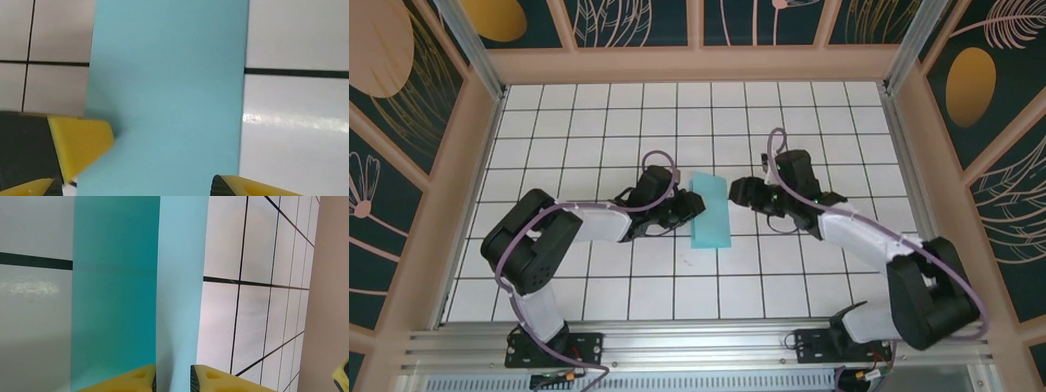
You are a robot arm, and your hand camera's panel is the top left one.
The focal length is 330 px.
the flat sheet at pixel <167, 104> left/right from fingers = right 2.0 centimetres
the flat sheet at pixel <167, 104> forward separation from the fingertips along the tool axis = 9.7 centimetres
